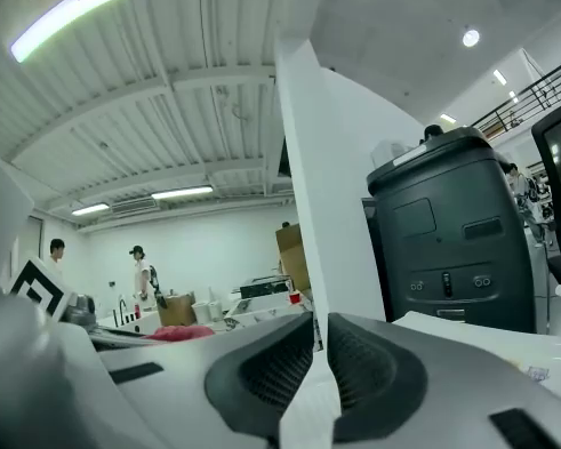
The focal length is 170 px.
Question: Verify: the cloth located at (182,333) has smaller depth from the camera than the spot at pixel (431,154). Reply YES or NO.
Answer: YES

Question: Answer this for the image: the spot at pixel (469,320) closer to the camera than the spot at pixel (365,89)? Reply YES or NO.
Answer: YES

Question: How far away from the viewer does the spot at pixel (285,80) sit? Answer in a sentence.
Answer: The spot at pixel (285,80) has a depth from the camera of 0.861 meters.

